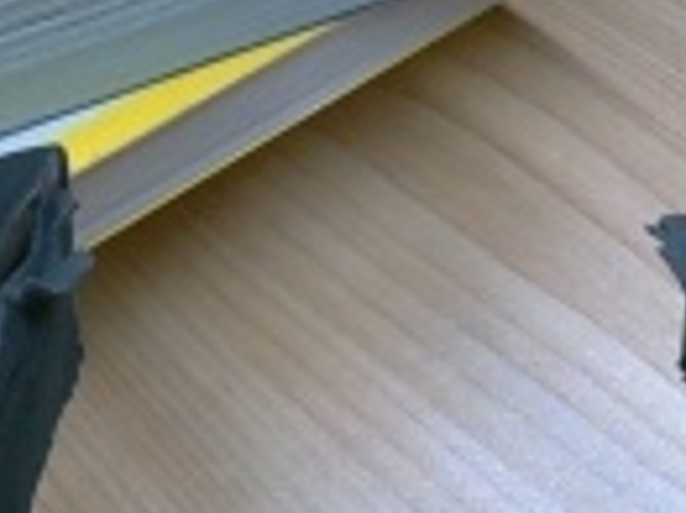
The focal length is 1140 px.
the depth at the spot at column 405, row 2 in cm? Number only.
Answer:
15.2
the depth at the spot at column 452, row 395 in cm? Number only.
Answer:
17.8
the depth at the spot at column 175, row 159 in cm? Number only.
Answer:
13.9
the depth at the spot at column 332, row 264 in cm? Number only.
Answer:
18.8
